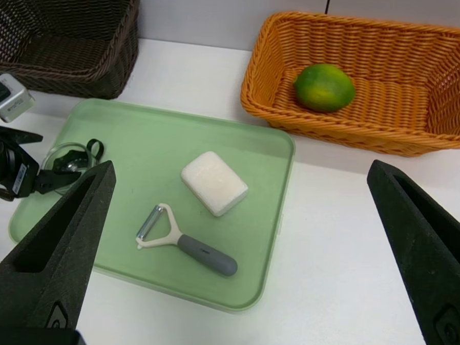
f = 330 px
- Could you estimate how far the peeler is from the camera? I need it in centimeters.
- roughly 42 cm
- Could you estimate how far the green tray is from the camera? I need it in centimeters.
- roughly 53 cm
- Could you estimate how far the orange basket is from the camera? I need it in centimeters.
- roughly 49 cm
- Could you estimate how far the green fruit is from the camera? I need it in centimeters.
- roughly 45 cm
- Could you estimate how far the white soap-like block is from the camera? I need it in centimeters.
- roughly 46 cm
- Compared to 3 cm, is the white soap-like block wider?
- yep
